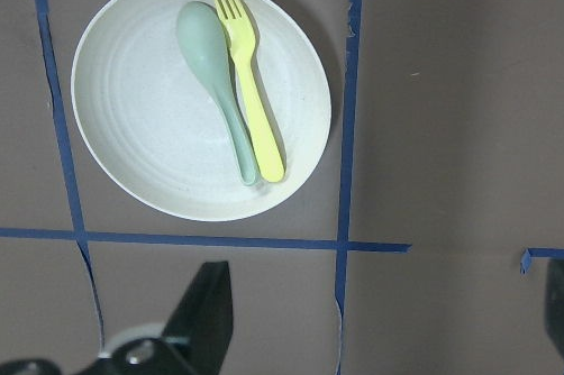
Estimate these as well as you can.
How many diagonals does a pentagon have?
Five diagonals.

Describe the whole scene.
A round white plate holding a pale green spoon and a yellow fork sits on a brownish-grey surface. Strips of blue tape cross the surface in a rough grid. Dark gripper parts show at the lower left and right edges.

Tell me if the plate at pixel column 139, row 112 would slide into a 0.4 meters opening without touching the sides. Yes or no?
Yes

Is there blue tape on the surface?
Yes, several strips.

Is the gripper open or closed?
The gripper is open, with its dark fingers far apart.

